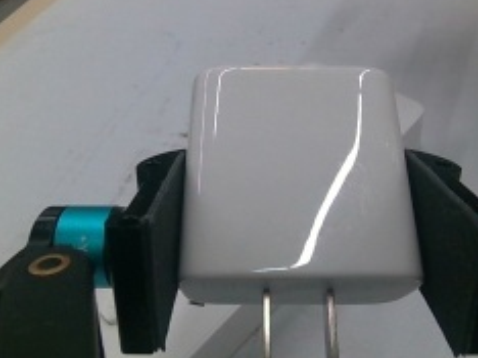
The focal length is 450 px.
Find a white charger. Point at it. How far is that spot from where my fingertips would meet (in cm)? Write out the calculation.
Where the fingertips would meet: pixel (291, 209), depth ≈ 11.4 cm
White charger: pixel (299, 234), depth ≈ 7.6 cm
Ahead = object depth - fingertip depth = 7.6 - 11.4 = -3.8 cm
Right of the fingertips ≈ -0.2 cm
Down from the fingertips ≈ 0.2 cm
Total distance = √(ahead² + right² + down²) = √((-3.8)² + (-0.2)² + 0.2²) = 3.8 cm
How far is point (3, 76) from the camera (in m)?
0.407
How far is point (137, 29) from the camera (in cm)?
41.6
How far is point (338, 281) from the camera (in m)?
0.075
